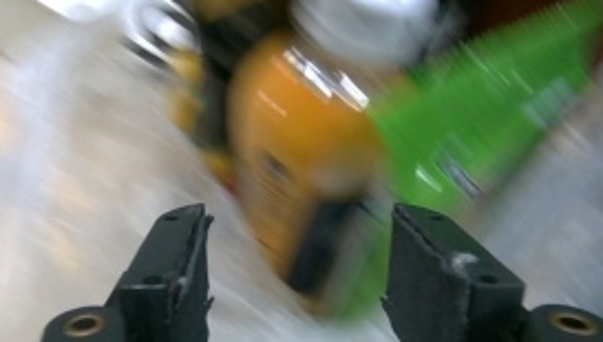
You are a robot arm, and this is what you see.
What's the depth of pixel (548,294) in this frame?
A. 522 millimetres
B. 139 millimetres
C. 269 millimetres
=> C. 269 millimetres
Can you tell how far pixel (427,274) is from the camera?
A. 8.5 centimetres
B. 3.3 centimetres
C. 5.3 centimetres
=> A. 8.5 centimetres
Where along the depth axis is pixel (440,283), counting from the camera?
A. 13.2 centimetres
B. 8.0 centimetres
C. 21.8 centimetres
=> B. 8.0 centimetres
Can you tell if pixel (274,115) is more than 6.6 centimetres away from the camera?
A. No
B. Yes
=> B. Yes
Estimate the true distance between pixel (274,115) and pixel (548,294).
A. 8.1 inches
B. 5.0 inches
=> A. 8.1 inches
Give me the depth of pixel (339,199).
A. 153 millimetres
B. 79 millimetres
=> A. 153 millimetres
